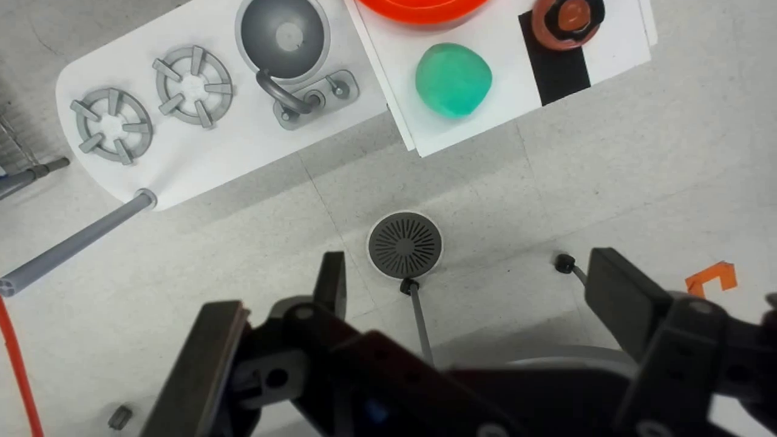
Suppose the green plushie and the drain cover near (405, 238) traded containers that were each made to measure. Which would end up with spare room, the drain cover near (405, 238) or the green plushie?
the green plushie
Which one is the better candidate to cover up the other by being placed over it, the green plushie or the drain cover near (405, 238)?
the drain cover
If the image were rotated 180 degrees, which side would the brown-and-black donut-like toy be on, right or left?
left
